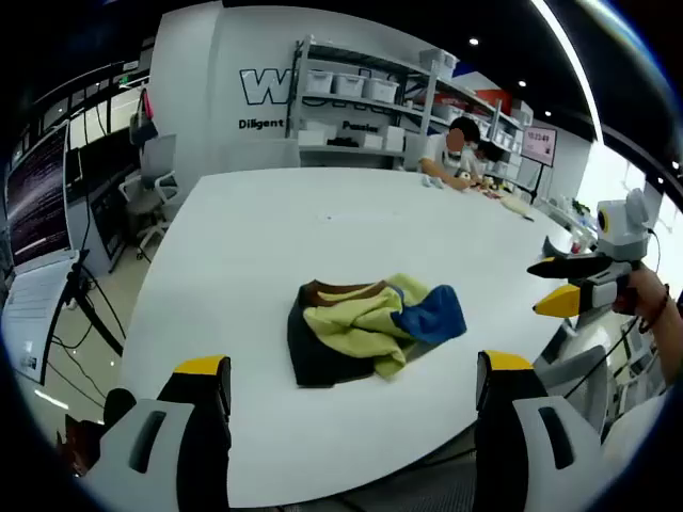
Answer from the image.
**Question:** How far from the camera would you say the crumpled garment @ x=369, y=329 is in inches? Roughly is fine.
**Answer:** 12 inches

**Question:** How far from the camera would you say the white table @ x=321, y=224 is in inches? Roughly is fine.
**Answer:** 24 inches

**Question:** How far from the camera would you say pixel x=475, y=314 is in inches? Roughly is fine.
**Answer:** 16 inches

